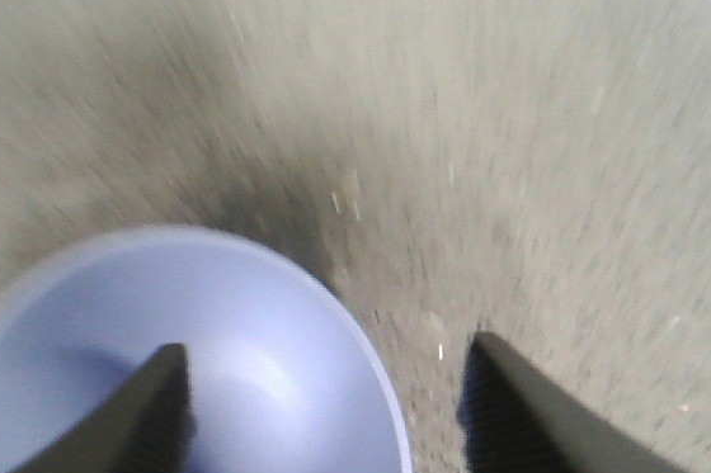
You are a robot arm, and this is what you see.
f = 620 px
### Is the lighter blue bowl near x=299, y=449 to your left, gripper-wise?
Yes.

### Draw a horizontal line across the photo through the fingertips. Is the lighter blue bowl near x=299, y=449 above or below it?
Below.

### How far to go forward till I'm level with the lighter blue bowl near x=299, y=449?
Approx. 95 millimetres.

